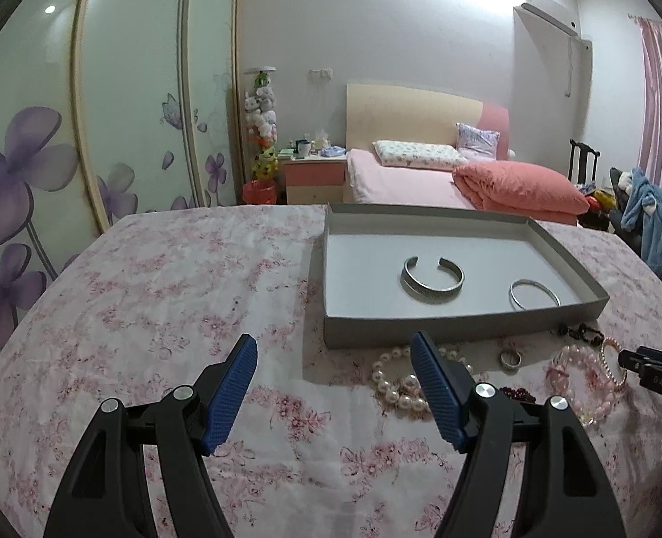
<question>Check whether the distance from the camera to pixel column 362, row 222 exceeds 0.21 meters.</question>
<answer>yes</answer>
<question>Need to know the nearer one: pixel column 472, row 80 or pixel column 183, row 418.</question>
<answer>pixel column 183, row 418</answer>
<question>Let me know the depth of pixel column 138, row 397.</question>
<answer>0.152 meters</answer>
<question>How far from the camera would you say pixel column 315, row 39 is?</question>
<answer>1.572 meters</answer>
